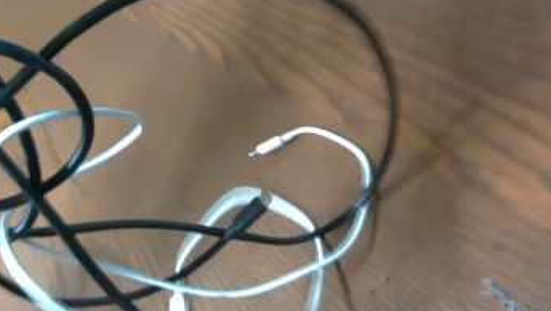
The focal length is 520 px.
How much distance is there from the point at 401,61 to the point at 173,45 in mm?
291

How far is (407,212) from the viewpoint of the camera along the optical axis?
273 millimetres

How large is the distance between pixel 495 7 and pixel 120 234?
0.331 metres

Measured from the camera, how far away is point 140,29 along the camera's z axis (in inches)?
24.45

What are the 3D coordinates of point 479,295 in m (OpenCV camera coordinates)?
(0.088, 0.061, 0.231)

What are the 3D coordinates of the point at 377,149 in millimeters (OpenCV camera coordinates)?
(58, -3, 306)

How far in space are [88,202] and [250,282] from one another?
0.858 ft

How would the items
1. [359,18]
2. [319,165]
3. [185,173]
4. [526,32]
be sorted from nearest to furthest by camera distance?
[526,32] → [319,165] → [359,18] → [185,173]

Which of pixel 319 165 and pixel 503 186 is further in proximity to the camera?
pixel 319 165

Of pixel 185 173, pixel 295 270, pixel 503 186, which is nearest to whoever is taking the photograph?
pixel 503 186

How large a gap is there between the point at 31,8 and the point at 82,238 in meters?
0.506

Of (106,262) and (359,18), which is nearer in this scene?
(359,18)

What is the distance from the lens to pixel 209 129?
1.406 ft

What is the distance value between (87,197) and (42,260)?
0.086 meters

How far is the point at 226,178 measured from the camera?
38.4cm

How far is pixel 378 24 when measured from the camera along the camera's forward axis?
352mm

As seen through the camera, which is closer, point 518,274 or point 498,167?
point 518,274

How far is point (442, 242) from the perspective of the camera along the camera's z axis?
0.254 metres

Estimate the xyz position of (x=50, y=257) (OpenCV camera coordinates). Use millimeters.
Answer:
(-233, 105, 515)

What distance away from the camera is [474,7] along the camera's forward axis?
306 millimetres

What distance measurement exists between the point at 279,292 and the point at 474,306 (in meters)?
0.112

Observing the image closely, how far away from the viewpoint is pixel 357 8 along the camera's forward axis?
1.225 ft

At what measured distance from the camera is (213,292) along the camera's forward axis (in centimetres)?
33.6
